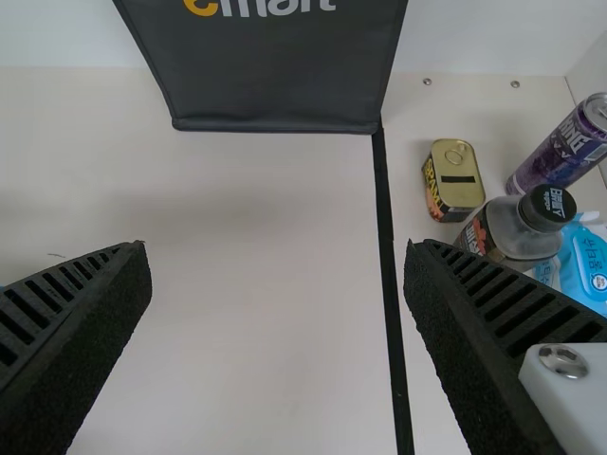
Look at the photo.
Where would the blue pack be in the camera's coordinate system (x right, y up, z forward)? Give x, y, z in cm.
Answer: (27.7, -4.6, 37.6)
